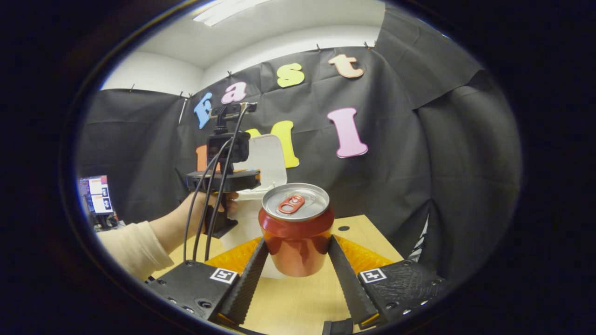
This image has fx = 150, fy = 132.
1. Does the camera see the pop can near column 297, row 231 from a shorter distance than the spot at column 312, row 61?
yes
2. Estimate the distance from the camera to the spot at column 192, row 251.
43.1 cm
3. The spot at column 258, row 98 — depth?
87.6 cm
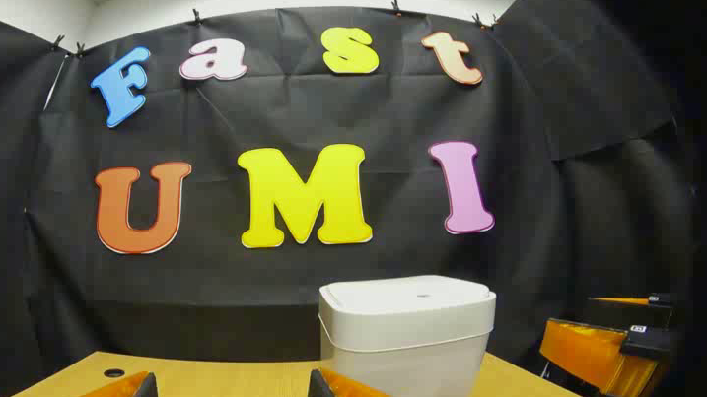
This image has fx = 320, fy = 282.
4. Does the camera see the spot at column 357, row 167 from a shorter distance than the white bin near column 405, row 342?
no
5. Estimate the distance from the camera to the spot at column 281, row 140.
81.1 cm
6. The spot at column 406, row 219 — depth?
80.6 cm
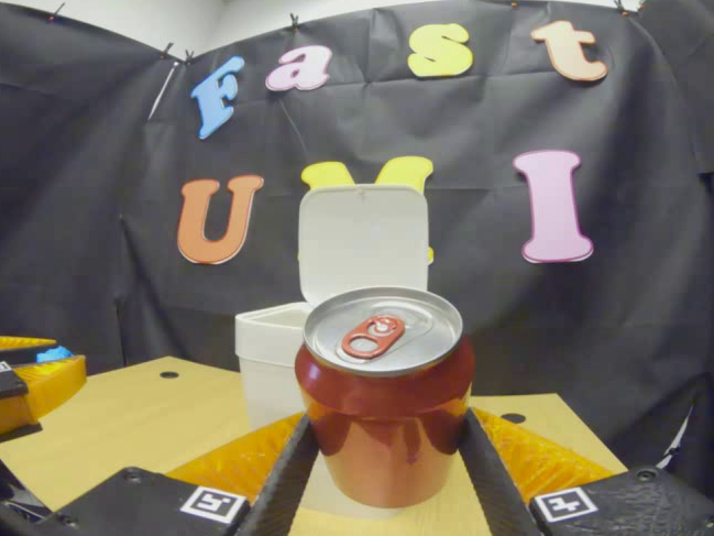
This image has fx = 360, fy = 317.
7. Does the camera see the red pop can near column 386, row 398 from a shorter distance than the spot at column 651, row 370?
yes
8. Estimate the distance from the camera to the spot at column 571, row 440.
47.1 cm
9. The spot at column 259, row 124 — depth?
99.0 cm
